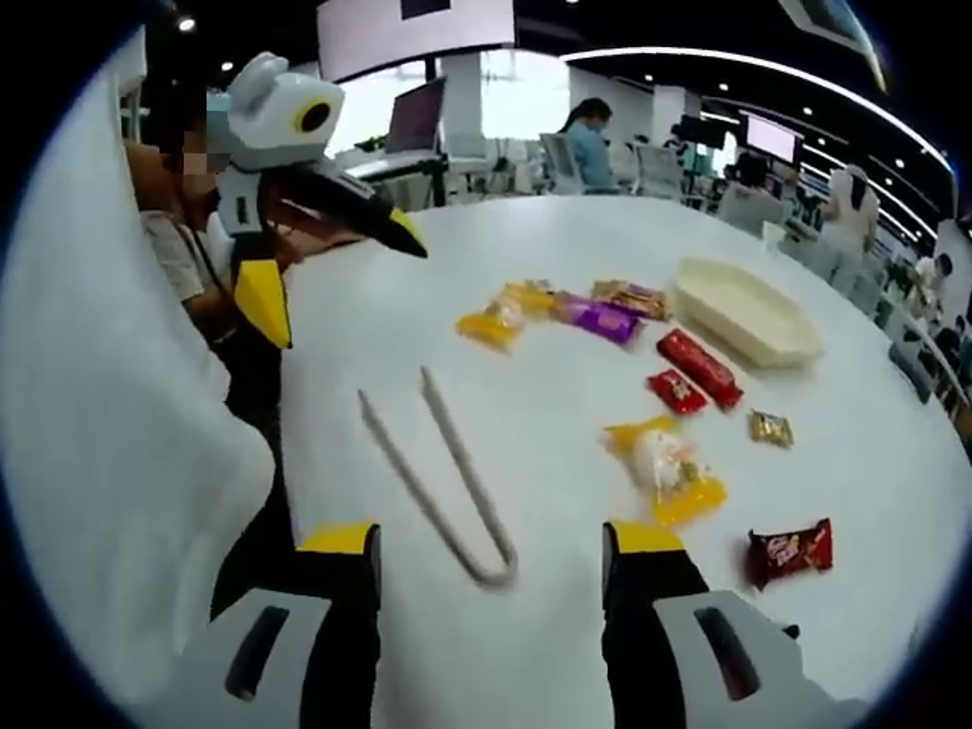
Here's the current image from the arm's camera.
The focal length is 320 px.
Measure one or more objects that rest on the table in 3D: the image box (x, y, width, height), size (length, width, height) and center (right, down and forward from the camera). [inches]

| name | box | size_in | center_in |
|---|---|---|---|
| yellow snack package | [606, 416, 120, 111] | [2.7, 1.9, 0.8] | [4.0, 2.2, 5.9] |

